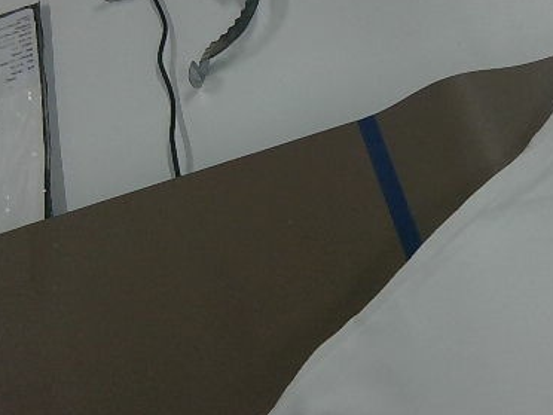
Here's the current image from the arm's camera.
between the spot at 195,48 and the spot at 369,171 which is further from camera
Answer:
The spot at 195,48 is the farther one.
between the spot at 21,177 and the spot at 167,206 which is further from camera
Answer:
The spot at 21,177 is the farther one.
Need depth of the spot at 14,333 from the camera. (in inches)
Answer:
14.4 inches from the camera.
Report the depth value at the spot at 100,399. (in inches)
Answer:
13.4 inches.
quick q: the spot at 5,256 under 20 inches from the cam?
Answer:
Yes.
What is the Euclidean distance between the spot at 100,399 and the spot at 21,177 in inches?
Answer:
Approximately 10.0 inches.
